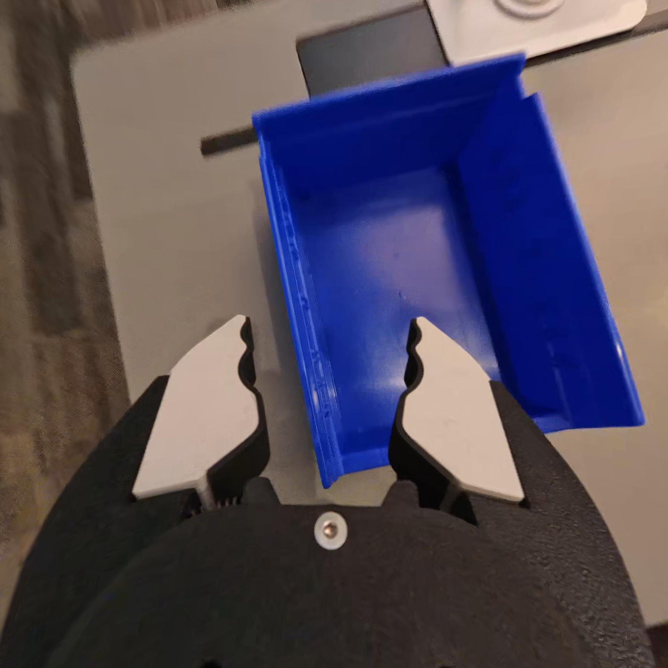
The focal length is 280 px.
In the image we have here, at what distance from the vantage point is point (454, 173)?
0.308 m

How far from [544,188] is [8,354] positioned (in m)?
1.665

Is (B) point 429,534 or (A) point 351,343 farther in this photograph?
(A) point 351,343

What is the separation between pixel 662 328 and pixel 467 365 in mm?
344

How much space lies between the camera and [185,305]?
30.6cm

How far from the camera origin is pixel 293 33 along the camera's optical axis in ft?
1.099

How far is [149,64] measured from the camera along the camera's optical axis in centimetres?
33.8

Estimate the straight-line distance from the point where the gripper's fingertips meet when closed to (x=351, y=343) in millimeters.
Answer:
151

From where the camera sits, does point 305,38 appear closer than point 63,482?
Yes

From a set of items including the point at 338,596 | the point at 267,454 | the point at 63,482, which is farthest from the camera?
the point at 63,482

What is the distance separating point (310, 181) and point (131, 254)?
215mm

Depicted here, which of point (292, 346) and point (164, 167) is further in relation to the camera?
point (164, 167)

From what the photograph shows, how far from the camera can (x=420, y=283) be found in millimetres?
297

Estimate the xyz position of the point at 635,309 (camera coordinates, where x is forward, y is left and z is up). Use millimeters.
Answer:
(287, -308, 25)

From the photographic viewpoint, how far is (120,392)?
1.043 meters

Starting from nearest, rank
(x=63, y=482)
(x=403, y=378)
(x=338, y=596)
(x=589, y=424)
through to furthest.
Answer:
(x=338, y=596) < (x=589, y=424) < (x=403, y=378) < (x=63, y=482)

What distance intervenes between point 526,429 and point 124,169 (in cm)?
44.3

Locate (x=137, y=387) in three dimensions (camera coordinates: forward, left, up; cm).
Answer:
(29.9, 21.0, -5.7)

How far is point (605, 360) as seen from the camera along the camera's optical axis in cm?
19.6

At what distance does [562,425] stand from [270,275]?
0.990 ft

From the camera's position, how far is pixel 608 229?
0.296 metres

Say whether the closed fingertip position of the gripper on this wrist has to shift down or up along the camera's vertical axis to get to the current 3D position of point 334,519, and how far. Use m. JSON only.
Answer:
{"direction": "down", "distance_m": 0.042}

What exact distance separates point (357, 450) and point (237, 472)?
23.0 cm

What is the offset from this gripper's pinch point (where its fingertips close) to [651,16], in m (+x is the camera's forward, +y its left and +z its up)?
(0.172, -0.360, 0.351)

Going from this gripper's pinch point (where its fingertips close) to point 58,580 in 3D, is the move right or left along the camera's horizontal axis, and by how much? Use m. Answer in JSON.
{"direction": "left", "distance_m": 0.044}

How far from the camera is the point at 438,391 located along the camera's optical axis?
0.085 metres

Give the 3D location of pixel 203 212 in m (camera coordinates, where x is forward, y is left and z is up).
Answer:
(0.316, 0.147, 0.137)
